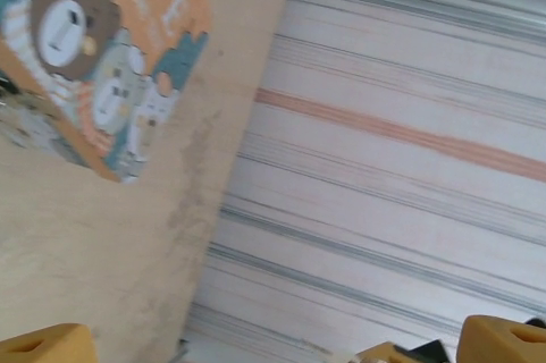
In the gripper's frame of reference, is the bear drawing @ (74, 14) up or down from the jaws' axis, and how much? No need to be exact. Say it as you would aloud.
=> up: two inches
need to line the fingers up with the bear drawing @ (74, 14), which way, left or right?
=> left
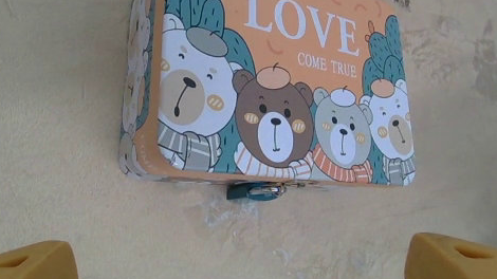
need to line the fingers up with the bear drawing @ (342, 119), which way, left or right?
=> right
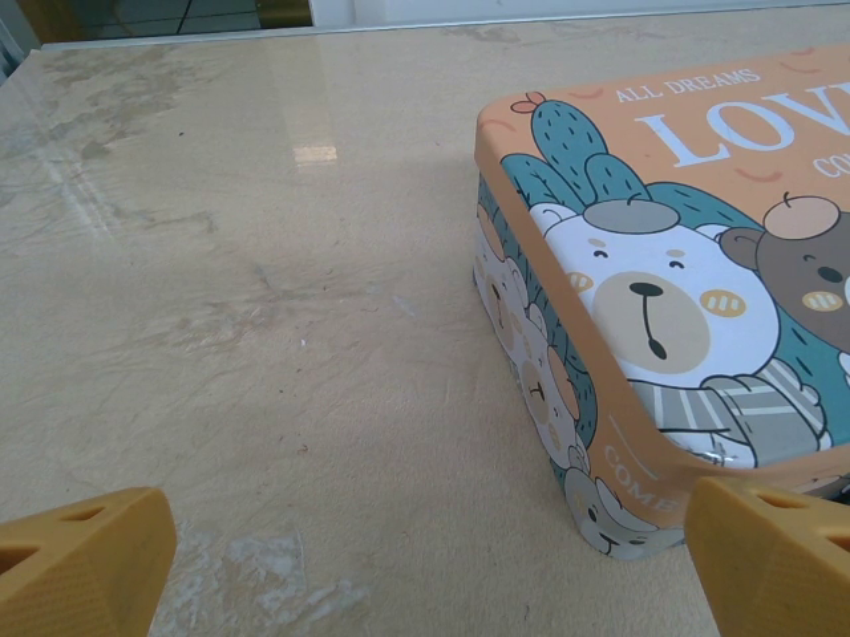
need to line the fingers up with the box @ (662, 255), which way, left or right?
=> right
